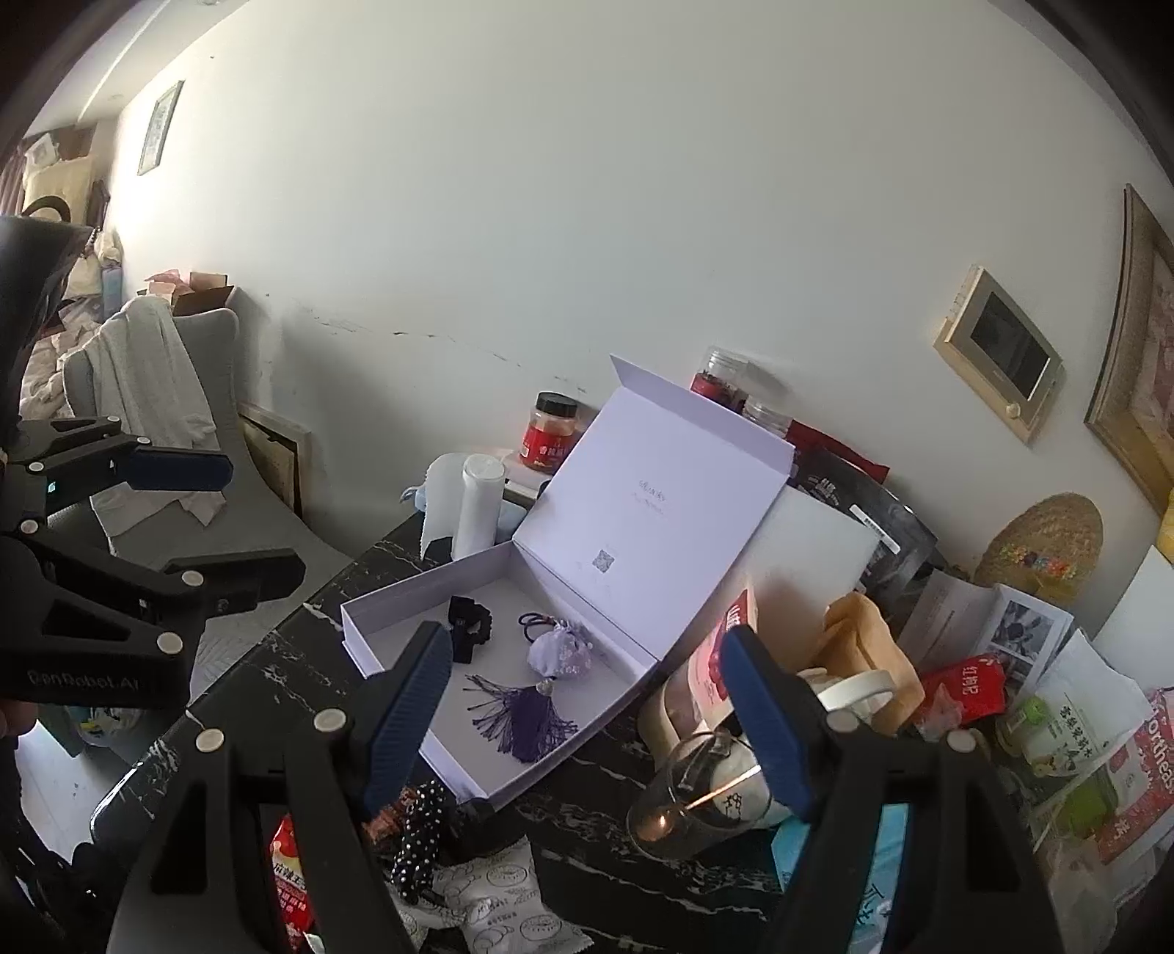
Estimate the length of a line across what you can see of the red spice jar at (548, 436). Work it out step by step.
True size ≈ 11.6 cm
Edges: (539, 470), (561, 394)
Apparent size = √((561 − 539)² + (470 − 394)²) = 79 px
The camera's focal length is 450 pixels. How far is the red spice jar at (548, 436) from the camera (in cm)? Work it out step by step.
Depth = focal length × true size ÷ apparent size = 450 × 11.6 ÷ 79 = 66.1 cm
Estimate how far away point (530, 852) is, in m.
0.27
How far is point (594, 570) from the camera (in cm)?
48.4
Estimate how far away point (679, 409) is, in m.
0.48
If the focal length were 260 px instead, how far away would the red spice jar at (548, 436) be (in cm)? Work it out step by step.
Depth = focal length × true size ÷ apparent size = 260 × 11.6 ÷ 79 = 38.2 cm
